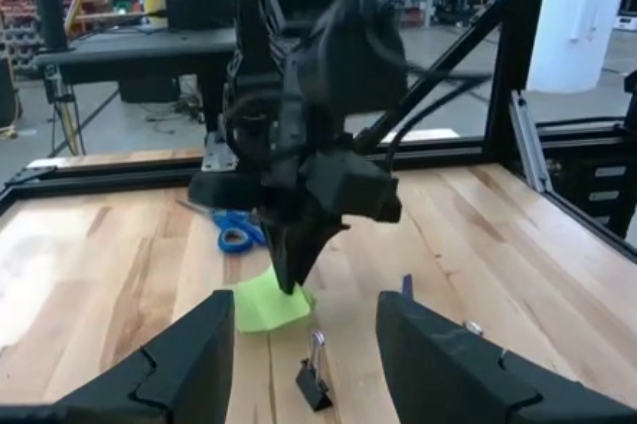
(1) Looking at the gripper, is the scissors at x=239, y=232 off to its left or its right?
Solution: Left.
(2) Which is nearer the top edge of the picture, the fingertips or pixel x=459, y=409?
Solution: The fingertips.
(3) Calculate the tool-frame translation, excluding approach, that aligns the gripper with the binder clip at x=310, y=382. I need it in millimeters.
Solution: 23 millimeters right, then 166 millimeters down.
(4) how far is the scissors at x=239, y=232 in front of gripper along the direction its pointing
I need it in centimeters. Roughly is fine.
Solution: Roughly 42 centimeters.
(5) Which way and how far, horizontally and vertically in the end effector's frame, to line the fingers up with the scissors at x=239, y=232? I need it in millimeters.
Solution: 41 millimeters left, then 135 millimeters down.
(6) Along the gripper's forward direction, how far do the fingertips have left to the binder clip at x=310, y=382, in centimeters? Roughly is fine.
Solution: Roughly 19 centimeters.
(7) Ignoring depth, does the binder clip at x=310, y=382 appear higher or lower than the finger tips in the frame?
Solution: Lower.
